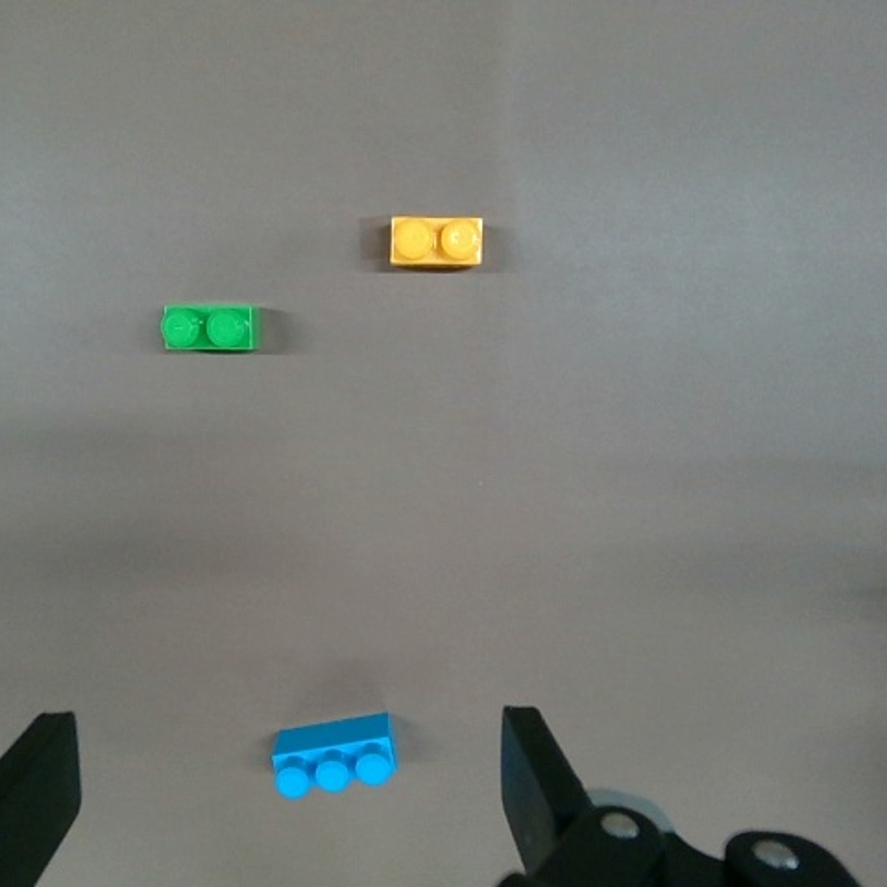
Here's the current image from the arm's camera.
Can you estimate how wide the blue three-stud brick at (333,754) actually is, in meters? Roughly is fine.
About 0.05 meters.

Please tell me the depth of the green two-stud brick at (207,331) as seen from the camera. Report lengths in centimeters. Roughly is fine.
About 49 centimeters.

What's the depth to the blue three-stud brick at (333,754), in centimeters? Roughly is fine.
About 55 centimeters.

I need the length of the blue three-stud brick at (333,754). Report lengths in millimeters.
About 98 millimeters.

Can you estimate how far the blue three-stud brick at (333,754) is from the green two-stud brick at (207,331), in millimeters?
About 334 millimeters.

